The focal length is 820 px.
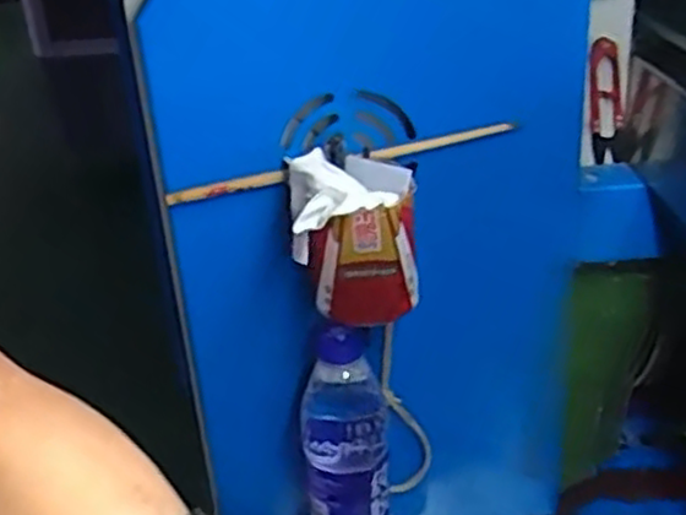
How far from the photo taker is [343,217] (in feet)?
1.540

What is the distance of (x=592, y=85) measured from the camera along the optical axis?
1.857 feet

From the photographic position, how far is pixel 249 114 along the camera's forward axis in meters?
0.901

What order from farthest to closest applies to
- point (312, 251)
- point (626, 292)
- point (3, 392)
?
point (626, 292), point (312, 251), point (3, 392)

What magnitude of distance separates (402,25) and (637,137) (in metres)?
0.234

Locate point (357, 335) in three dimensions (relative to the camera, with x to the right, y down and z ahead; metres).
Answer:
(0.009, 0.052, 0.563)

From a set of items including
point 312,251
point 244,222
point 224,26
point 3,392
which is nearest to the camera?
point 3,392

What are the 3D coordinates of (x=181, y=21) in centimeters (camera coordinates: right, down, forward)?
(-16.8, -24.7, 83.7)

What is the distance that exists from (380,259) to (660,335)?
0.288m

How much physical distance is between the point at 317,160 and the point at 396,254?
0.241 ft

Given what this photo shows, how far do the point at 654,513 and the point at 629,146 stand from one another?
34.6 cm

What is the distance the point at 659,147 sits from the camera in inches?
21.84

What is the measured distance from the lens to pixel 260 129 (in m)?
0.906

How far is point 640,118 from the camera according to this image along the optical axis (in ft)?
1.822

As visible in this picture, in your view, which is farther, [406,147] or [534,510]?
[534,510]

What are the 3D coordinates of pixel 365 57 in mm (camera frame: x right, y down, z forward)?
(21, -191, 767)

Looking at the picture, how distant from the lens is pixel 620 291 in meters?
0.653

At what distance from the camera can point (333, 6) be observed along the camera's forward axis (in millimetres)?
737

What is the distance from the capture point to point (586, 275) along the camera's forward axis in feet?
2.176

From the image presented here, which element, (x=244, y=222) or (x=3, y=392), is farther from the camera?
(x=244, y=222)

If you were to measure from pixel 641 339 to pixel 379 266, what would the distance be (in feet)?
0.921

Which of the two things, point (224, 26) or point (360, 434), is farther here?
point (224, 26)

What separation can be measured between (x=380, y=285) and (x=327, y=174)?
0.251 ft
